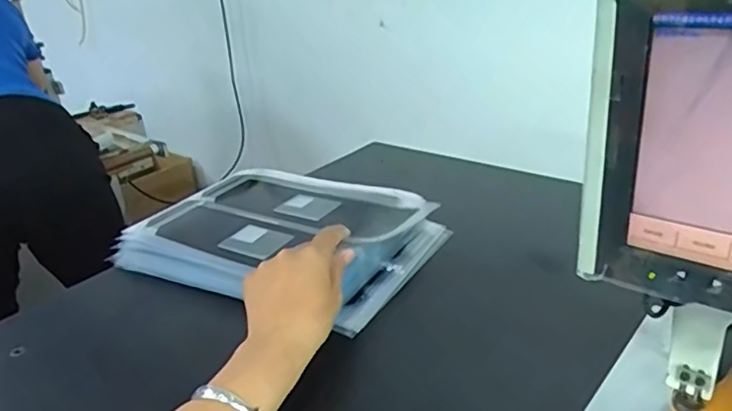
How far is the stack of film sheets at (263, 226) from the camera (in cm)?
67.3
